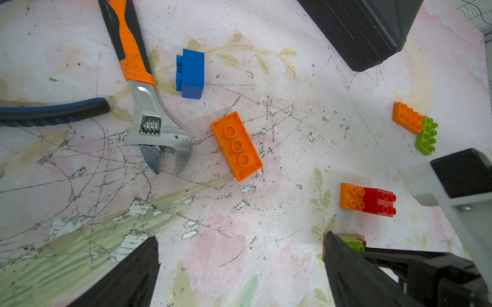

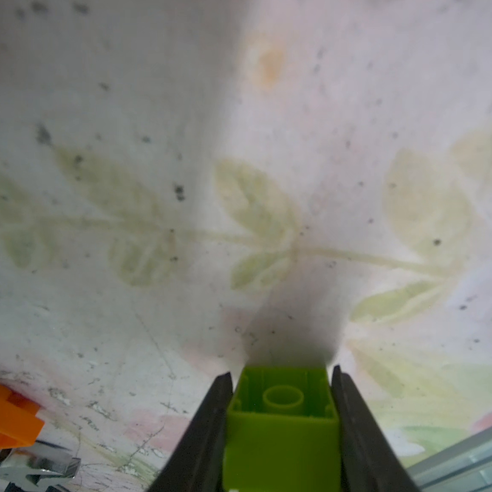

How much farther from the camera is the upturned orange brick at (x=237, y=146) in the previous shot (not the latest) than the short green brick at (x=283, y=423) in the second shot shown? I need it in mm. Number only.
106
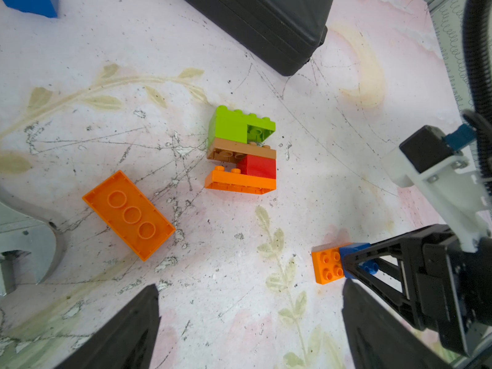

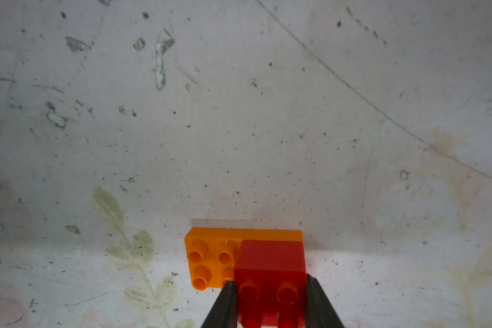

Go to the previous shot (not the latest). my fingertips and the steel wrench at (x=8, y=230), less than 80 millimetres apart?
no
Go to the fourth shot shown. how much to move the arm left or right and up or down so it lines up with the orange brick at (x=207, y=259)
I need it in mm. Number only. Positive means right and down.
(-34, -1)
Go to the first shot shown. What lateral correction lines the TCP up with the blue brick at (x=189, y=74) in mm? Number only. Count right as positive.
-47
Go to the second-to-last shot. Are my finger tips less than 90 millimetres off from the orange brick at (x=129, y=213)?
no
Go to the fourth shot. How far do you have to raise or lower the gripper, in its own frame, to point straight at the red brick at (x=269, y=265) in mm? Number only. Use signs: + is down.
-15
